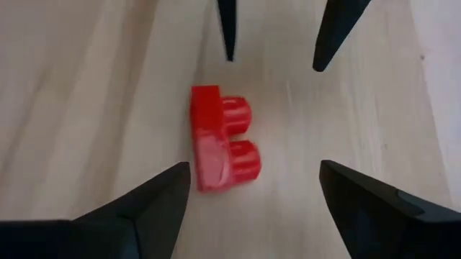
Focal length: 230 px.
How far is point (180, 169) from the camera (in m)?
0.094
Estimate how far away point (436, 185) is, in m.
0.170
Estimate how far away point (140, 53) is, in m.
0.185
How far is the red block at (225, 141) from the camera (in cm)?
13.8
